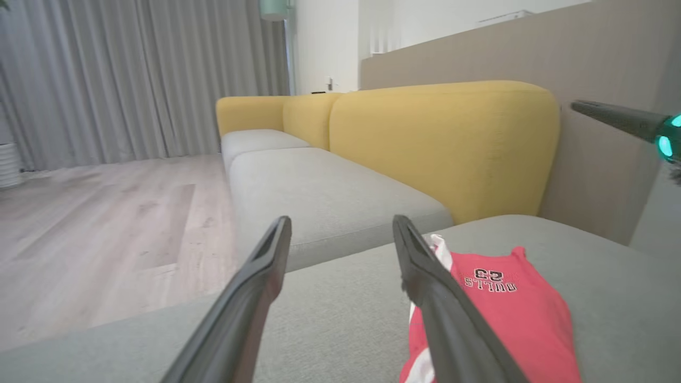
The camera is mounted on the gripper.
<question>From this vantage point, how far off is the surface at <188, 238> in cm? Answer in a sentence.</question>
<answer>Relative to the camera, the surface at <188, 238> sits at a depth of 126 cm.</answer>
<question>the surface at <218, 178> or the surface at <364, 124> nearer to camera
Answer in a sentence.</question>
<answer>Of the surface at <218, 178> and the surface at <364, 124>, the camera is closer to the surface at <364, 124>.</answer>
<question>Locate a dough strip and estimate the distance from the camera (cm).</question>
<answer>I don't see a dough strip.</answer>
